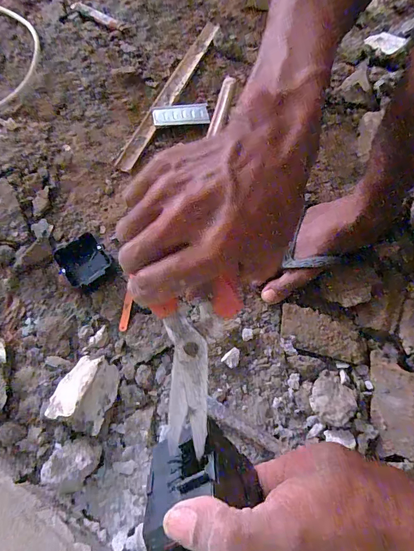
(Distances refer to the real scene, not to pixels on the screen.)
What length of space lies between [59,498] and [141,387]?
15.5cm

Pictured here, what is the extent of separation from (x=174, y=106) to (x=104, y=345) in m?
0.420

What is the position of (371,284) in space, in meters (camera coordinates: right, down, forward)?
(0.247, 0.012, 0.532)

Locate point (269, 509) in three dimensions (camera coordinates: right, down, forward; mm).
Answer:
(31, 117, 181)

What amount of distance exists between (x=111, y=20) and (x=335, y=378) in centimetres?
75.5

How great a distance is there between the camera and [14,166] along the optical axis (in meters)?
0.568

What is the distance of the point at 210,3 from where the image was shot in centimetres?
67.1

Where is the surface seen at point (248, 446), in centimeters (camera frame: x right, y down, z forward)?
(5.3, 22.0, 46.3)

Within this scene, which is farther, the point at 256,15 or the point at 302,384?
the point at 256,15

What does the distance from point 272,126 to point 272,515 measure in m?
0.207

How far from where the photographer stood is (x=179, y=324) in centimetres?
22.0

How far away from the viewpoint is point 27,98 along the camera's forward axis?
59.2cm

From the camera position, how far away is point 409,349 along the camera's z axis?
0.511 metres

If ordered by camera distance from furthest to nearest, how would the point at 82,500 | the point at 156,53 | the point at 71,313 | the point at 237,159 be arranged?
the point at 156,53 > the point at 71,313 > the point at 82,500 > the point at 237,159

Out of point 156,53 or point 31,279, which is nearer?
point 31,279

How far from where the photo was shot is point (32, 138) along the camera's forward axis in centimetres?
58.8

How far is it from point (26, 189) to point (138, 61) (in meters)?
0.322

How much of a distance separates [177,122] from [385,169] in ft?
1.127

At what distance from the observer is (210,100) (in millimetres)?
621

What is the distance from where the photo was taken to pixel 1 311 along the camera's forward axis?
20.04 inches

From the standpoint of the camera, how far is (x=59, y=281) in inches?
20.86

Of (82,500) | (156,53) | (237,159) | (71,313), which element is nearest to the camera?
(237,159)
